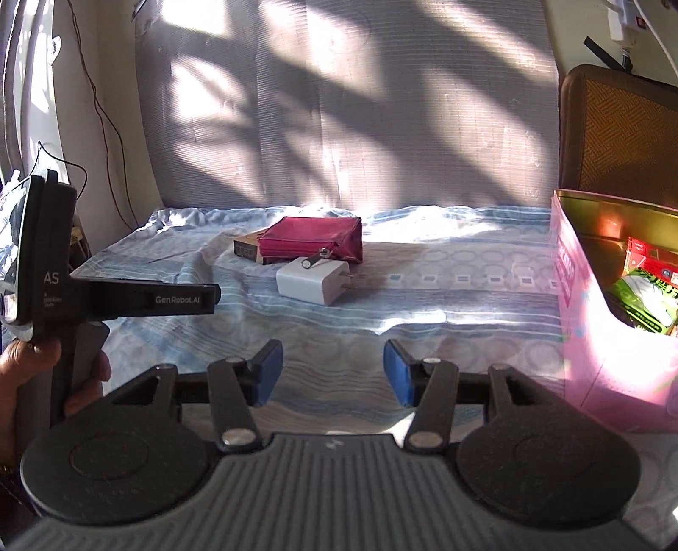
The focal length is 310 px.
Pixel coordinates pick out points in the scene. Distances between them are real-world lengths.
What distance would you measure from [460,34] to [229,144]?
1.399 feet

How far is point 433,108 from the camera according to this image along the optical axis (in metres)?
0.39

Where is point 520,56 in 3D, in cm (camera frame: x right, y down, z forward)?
(25.8, -29.4, 29.8)

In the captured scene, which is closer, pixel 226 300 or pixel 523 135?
pixel 226 300

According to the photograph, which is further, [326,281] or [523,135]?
[523,135]

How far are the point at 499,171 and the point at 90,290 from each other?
1.573 ft

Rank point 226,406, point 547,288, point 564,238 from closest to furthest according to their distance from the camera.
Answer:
1. point 226,406
2. point 564,238
3. point 547,288

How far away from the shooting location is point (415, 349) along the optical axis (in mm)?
213

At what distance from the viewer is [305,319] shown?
0.869 ft

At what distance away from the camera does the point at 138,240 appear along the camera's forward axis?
0.55 meters

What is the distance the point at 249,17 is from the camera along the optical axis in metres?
0.39

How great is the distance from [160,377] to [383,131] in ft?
1.45

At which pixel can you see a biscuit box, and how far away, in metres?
(593, 339), 0.123 metres

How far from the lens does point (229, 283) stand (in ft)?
1.09

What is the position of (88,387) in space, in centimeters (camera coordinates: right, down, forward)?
(-16.1, 7.6, 15.5)

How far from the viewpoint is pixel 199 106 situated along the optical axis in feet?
1.64

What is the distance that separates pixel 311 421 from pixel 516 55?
0.48 metres

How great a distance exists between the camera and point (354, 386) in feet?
0.62
